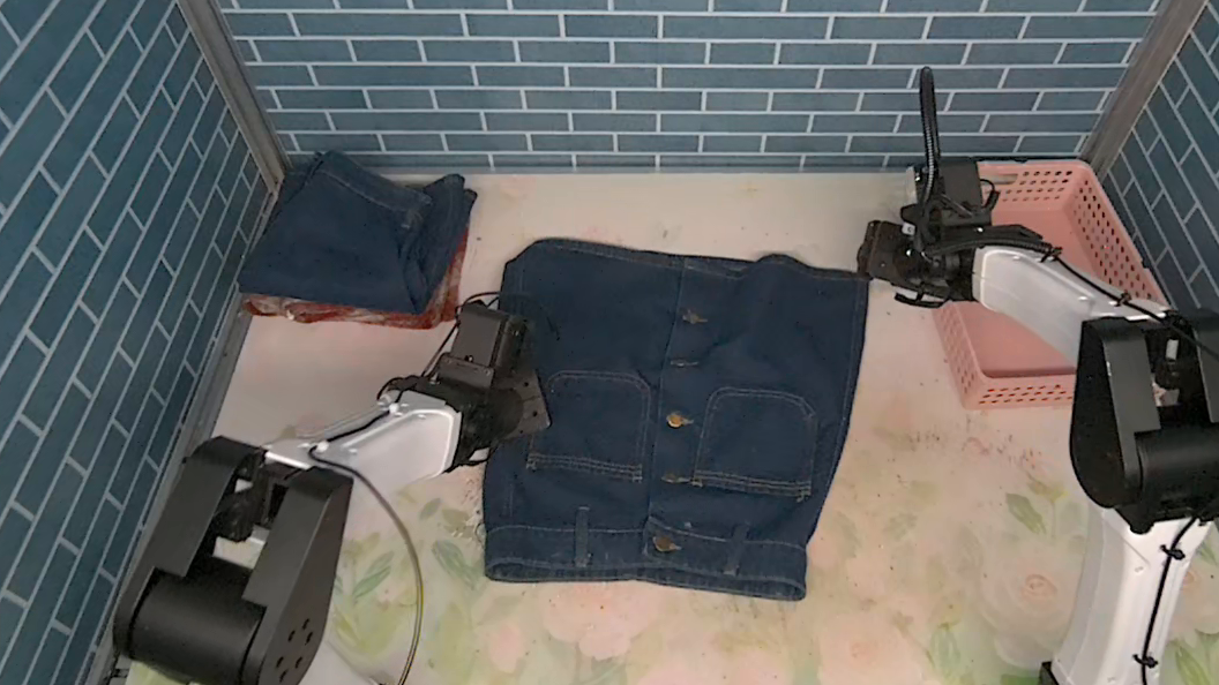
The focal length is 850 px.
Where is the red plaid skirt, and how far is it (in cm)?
(424, 318), 105.1 cm
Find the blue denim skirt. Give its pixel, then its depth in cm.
(339, 233), 106.0 cm
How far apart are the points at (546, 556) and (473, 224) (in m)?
0.480
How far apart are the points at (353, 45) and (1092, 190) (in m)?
0.995
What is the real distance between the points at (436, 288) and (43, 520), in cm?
45.7
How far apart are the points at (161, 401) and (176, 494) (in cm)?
59.0
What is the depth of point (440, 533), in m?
0.897
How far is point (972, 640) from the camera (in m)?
0.837
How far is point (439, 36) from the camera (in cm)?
110.1
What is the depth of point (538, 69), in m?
1.145
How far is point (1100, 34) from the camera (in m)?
1.106
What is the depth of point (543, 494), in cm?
91.9
